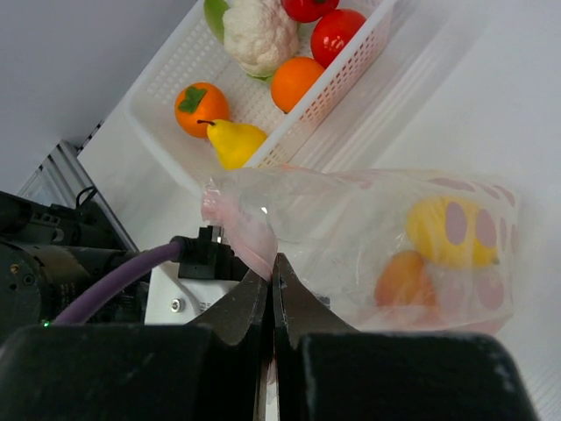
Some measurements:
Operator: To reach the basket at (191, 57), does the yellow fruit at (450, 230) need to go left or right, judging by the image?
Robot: Left
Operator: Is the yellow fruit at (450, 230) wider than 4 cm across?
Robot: Yes
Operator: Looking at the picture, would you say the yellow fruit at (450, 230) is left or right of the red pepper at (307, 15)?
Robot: Right
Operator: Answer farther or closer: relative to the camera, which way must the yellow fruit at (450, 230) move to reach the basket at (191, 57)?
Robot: Farther
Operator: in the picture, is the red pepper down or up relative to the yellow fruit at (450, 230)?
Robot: Up
